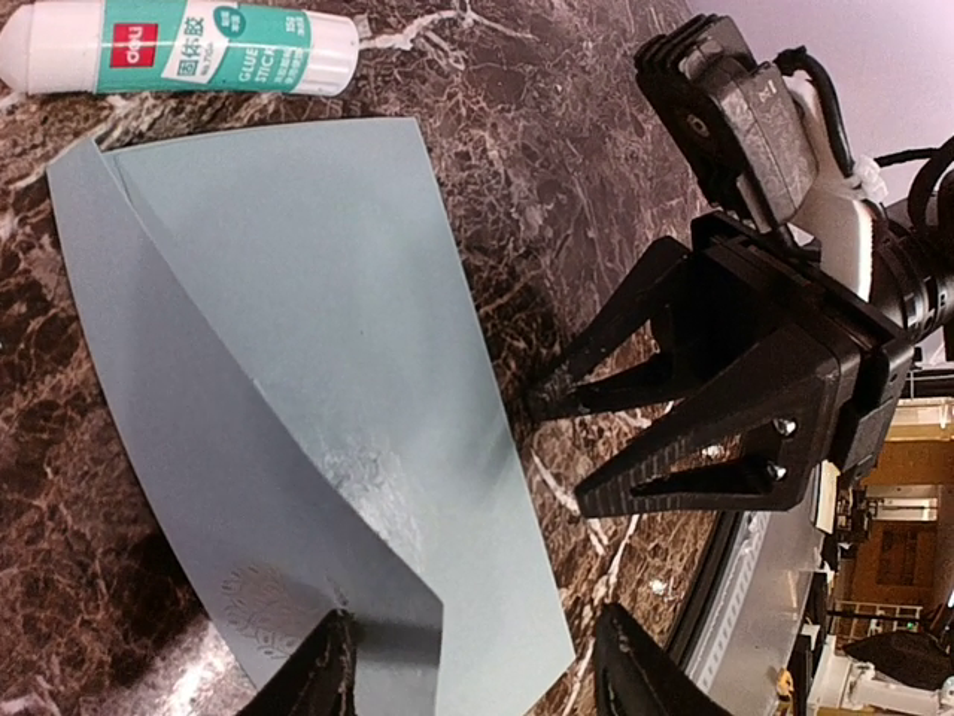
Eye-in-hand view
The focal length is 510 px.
The envelope at pixel x=270, y=284: nearer than 4.9 in to the end effector's fingertips? Yes or no?
Yes.
How far must the jaws travel forward to reach the level of the round white cap at pixel x=336, y=44? (in inches) Digits only.
2.7
What's the depth to the glue stick at pixel x=176, y=52? (in inches) Digits only.
3.3
Move the jaws to point at the glue stick at pixel x=176, y=52: how far each way? (in inches) Digits only. Count left and up as positive.
(2.6, 4.4)
